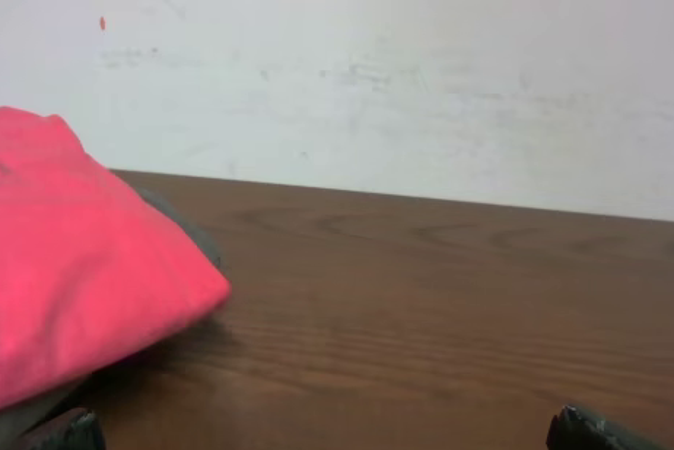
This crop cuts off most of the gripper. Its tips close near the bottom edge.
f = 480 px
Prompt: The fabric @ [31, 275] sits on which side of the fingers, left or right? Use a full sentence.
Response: To reach the fabric @ [31, 275], the hand has to go left.

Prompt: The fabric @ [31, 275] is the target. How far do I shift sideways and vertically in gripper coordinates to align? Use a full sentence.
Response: In gripper coordinates, pointing the fingers straight at the fabric @ [31, 275] calls for a shift of 0.131 metres left and 0.024 metres down.

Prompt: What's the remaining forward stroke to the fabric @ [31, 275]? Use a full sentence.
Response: Along the gripper's pointing direction, the fabric @ [31, 275] lies ahead of the fingertips by 0.113 metres.

